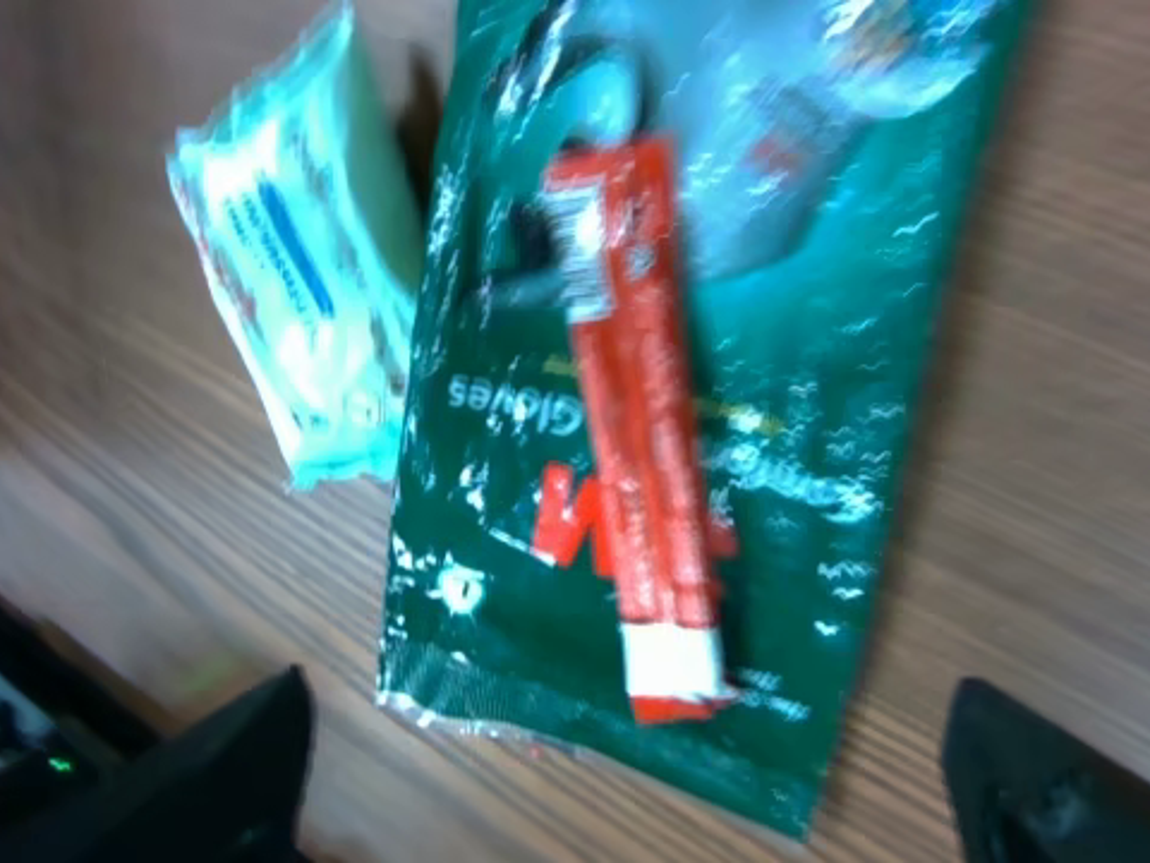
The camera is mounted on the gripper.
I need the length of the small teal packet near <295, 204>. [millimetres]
about 120mm

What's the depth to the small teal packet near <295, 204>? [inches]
about 8.4in

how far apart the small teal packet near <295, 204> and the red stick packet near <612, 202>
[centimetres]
about 9.2cm

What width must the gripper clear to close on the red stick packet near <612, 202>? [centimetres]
about 2.7cm

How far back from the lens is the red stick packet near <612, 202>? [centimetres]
about 18.6cm

